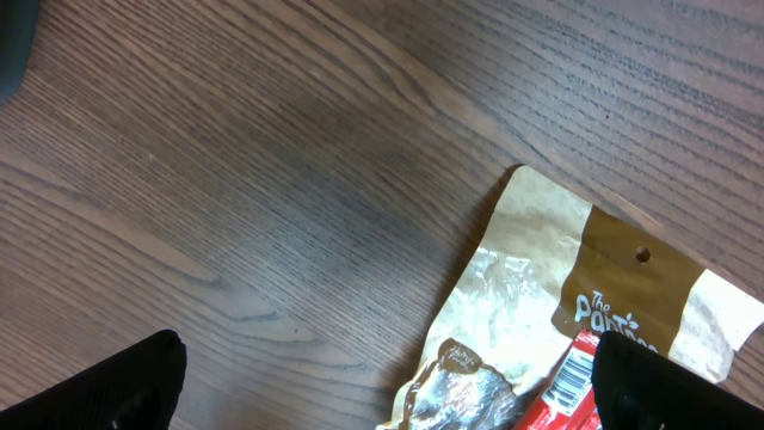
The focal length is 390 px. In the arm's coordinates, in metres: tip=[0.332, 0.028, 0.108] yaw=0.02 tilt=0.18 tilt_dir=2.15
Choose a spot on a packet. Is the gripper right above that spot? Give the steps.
Packet: pixel (568, 272)
Going straight down, the gripper lands at: (404, 215)
Error right in the picture ≈ 0.084 m
Error up in the picture ≈ -0.022 m
Picture right, in the arm's axes = (cos(yaw), sin(yaw)) = (cos(0.02), sin(0.02)) = (1.000, 0.020)
Picture up, in the arm's axes = (-sin(yaw), cos(yaw)) = (-0.020, 1.000)
Move = error right * picture right + error up * picture up = 0.084 * (1.000, 0.020) + (-0.022) * (-0.020, 1.000) = (0.084, -0.020) m
New position = tip + move = (0.332, 0.028) + (0.084, -0.020) = (0.416, 0.008) m
Distance to move = sqrt(0.084^2 + (-0.020)^2) = 0.086 m
Lined up (within 0.02 m)? 0.086 >= 0.02, so no
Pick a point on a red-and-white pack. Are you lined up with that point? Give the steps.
Red-and-white pack: pixel (564, 410)
Going straight down, the gripper lands at: (404, 215)
Error right in the picture ≈ 0.082 m
Error up in the picture ≈ -0.084 m
Picture right, in the arm's axes = (cos(yaw), sin(yaw)) = (cos(0.02), sin(0.02)) = (1.000, 0.020)
Picture up, in the arm's axes = (-sin(yaw), cos(yaw)) = (-0.020, 1.000)
Move = error right * picture right + error up * picture up = 0.082 * (1.000, 0.020) + (-0.084) * (-0.020, 1.000) = (0.084, -0.082) m
New position = tip + move = (0.332, 0.028) + (0.084, -0.082) = (0.416, -0.054) m
Distance to move = sqrt(0.084^2 + (-0.082)^2) = 0.117 m
Lined up (within 0.02 m)? 0.117 >= 0.02, so no
